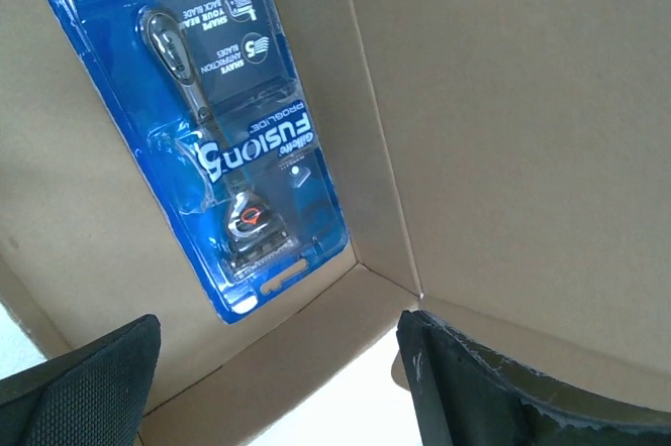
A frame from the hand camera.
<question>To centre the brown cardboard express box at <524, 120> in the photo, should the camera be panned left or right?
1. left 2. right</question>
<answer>2</answer>
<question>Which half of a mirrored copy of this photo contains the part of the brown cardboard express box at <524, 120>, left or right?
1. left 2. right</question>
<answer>1</answer>
